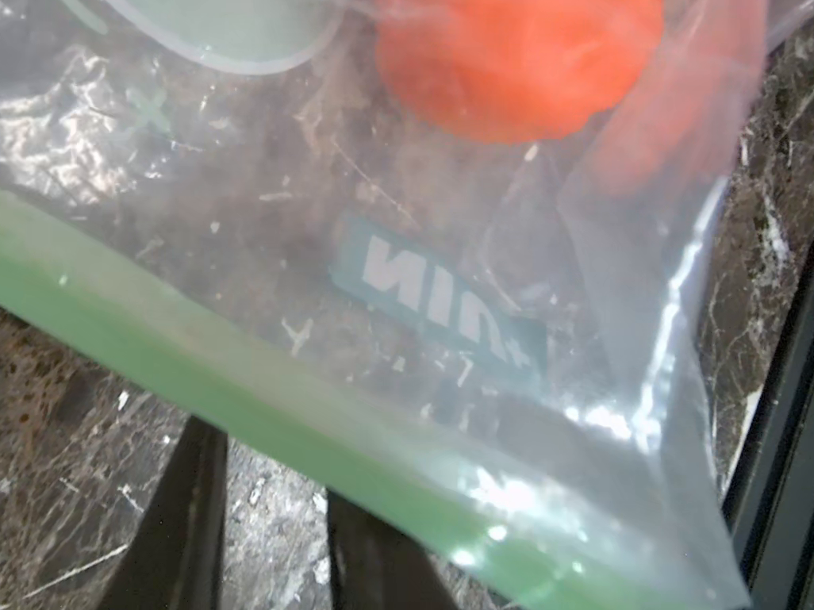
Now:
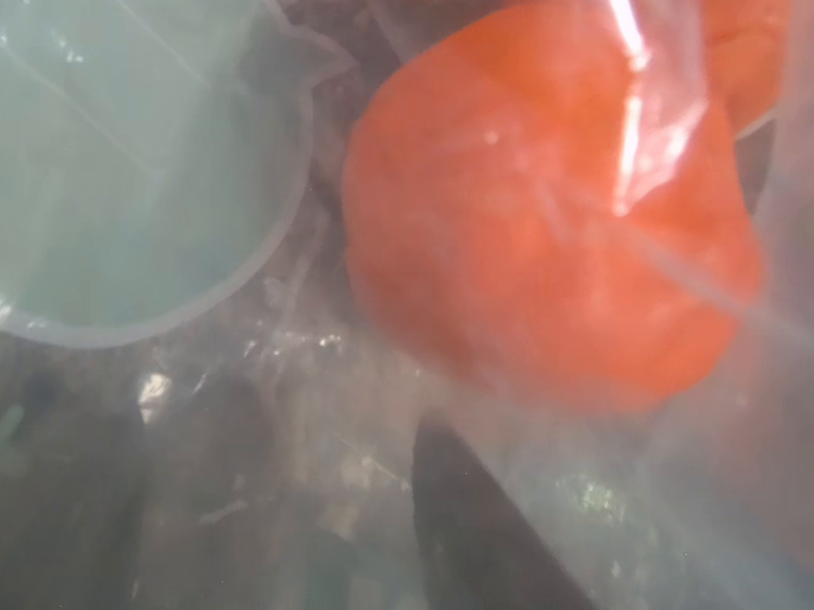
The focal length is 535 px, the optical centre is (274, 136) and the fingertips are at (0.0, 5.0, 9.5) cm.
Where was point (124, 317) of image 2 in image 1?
[227, 54]
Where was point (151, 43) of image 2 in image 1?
out of view
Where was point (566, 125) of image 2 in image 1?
out of view
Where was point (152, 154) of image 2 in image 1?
out of view
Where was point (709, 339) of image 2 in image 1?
[619, 65]
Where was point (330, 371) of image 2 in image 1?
[354, 126]
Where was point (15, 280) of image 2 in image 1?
[161, 13]
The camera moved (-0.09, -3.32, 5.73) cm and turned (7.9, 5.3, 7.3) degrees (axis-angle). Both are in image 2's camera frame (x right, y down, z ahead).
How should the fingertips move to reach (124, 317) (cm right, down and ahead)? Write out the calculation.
Same point in image 1: (227, 54)
Lens distortion: small, but non-square pixels can throw off triangulation
Depth ≈ 11.2 cm
Right of the camera ≈ -3.1 cm
Down from the camera ≈ 3.6 cm
Offset = (right, down, depth) - fingertips = (-3.1, 3.6, 11.2) - (0.0, 5.0, 9.5) = (-3.1, -1.4, 1.7) cm
Is that point where the fingertips would close? no
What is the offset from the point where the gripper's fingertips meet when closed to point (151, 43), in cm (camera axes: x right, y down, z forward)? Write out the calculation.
Same point in image 1: out of view, so can't triangulate
Depth ≈ 12.7 cm
Right of the camera = (x - centre x) × depth / focal length = (151 - 274) × 12.7 / 535 = -2.9 cm
Down from the camera = (y - centre y) × depth / focal length = (43 - 136) × 12.7 / 535 = -2.2 cm
Offset = (right, down, depth) - fingertips = (-2.9, -2.2, 12.7) - (0.0, 5.0, 9.5) = (-2.9, -7.2, 3.2) cm
Is that point where the fingertips would close? no
